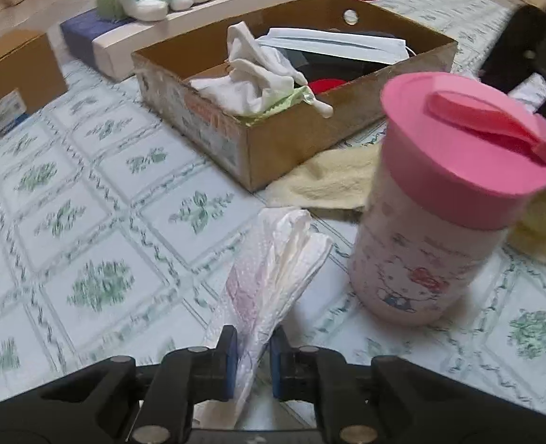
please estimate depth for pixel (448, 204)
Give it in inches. 5.2 inches.
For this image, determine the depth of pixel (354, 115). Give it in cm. 30.4 centimetres.
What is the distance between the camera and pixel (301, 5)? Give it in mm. 436 millimetres.
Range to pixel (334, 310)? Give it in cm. 21.9 centimetres.
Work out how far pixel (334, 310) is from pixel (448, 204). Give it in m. 0.112 metres.
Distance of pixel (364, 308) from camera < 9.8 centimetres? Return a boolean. False
